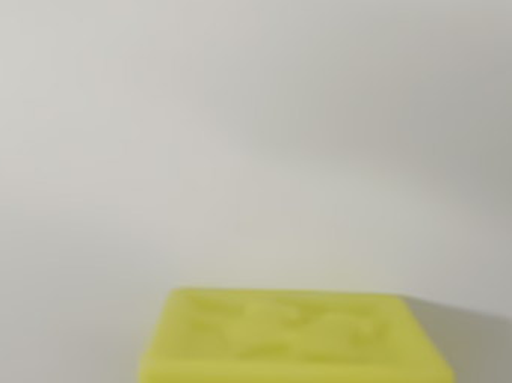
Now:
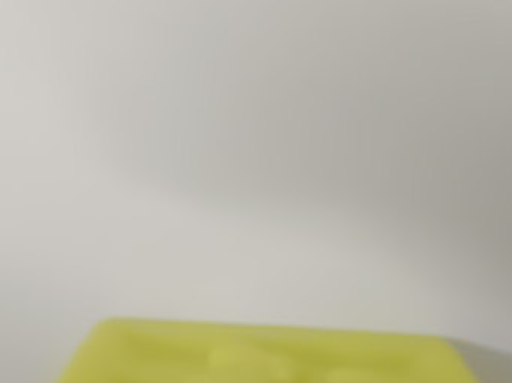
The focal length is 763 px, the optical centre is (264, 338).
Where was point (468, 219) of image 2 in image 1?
[411, 215]
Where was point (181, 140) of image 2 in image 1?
[225, 169]
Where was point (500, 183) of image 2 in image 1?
[431, 191]
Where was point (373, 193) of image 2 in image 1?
[349, 200]
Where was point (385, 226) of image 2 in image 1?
[358, 221]
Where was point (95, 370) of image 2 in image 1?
[179, 313]
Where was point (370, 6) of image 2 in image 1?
[343, 83]
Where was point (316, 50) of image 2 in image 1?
[310, 110]
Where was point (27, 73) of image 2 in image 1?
[128, 129]
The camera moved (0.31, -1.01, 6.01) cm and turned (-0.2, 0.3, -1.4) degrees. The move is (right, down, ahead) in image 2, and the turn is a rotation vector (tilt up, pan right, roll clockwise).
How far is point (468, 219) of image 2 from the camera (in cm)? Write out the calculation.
In image 1: (411, 215)
Lens distortion: small
With the camera's turn undone = (411, 215) rotated by (0.2, -0.3, 1.4) degrees = (410, 216)
Disparity in x = 410 - 468 = -58 px
Pixels from centre = 410 - 264 = 146 px
Depth = (focal length * move right - pixels from centre * move ahead) / disparity = (763 * 0.31 - 146 * 6.01) / (-58) = (236.53 - 877.46) / (-58) = -640.93 / (-58) = 11.1 cm
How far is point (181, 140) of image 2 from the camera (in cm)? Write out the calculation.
In image 1: (225, 169)
Lens distortion: small
With the camera's turn undone = (225, 169) rotated by (0.2, -0.3, 1.4) degrees = (225, 165)
Disparity in x = 225 - 181 = 44 px
Pixels from centre = 225 - 264 = -39 px
Depth = (focal length * move right - pixels from centre * move ahead) / disparity = (763 * 0.31 - (-39) * 6.01) / 44 = (236.53 - (-234.39)) / 44 = 470.92 / 44 = 10.7 cm
